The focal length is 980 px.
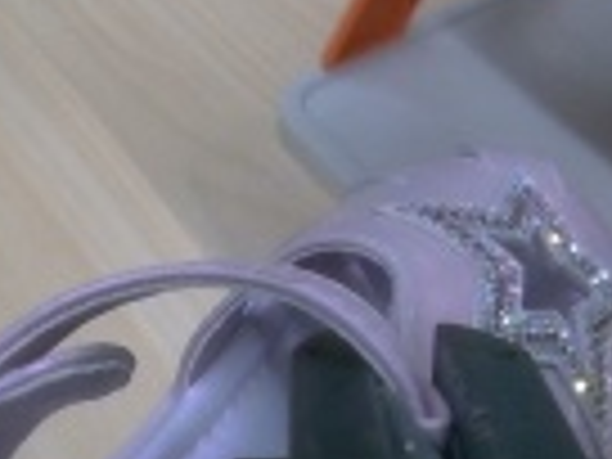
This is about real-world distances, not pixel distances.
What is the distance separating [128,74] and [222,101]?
0.046 m

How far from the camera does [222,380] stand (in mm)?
167

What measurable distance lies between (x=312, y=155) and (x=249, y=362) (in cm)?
22.6

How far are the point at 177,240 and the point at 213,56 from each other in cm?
10.7

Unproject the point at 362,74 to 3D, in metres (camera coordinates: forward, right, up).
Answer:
(0.416, 0.023, 0.063)

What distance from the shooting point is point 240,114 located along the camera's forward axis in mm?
413

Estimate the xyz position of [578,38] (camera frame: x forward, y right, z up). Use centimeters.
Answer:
(43.0, 11.7, 8.1)

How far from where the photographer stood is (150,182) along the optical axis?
0.390 meters

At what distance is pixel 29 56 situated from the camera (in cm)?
44.2

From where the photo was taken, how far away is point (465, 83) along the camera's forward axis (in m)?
0.412

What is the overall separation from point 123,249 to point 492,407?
28.6 centimetres

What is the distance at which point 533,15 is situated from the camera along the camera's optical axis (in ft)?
1.446

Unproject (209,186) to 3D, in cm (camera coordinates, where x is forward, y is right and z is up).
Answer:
(38.6, -3.8, 1.6)

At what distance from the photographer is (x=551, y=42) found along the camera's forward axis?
42.8 cm

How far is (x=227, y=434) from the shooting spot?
0.531 ft

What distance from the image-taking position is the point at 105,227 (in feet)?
1.228
